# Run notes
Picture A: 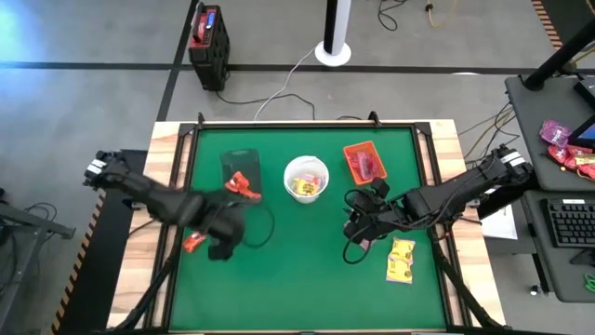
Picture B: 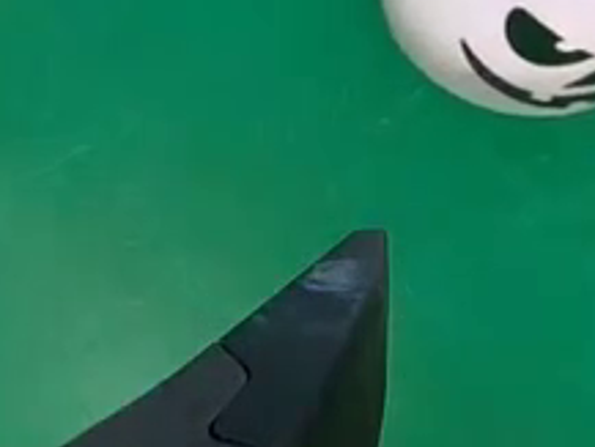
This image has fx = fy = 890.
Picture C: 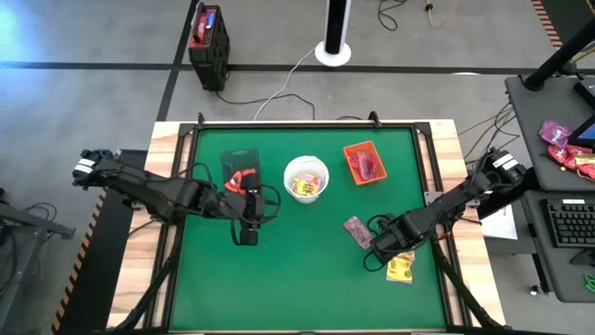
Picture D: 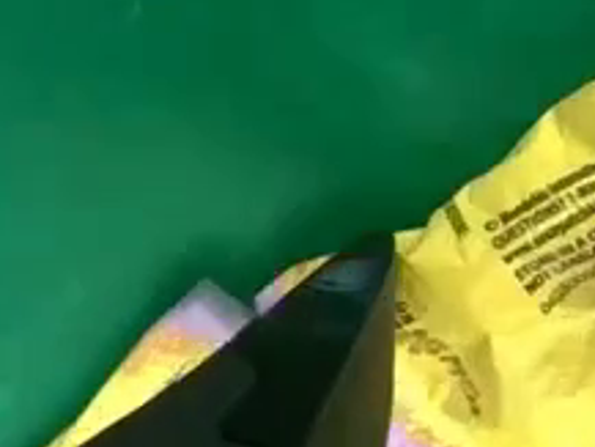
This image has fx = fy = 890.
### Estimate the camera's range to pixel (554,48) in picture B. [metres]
approx. 0.243 metres

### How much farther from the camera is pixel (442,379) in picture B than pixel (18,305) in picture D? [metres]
0.136 metres

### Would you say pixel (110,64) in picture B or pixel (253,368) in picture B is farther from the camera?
pixel (110,64) in picture B

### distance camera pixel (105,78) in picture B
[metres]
approx. 0.319 metres

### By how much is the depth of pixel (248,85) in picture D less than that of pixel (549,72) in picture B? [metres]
0.141 metres

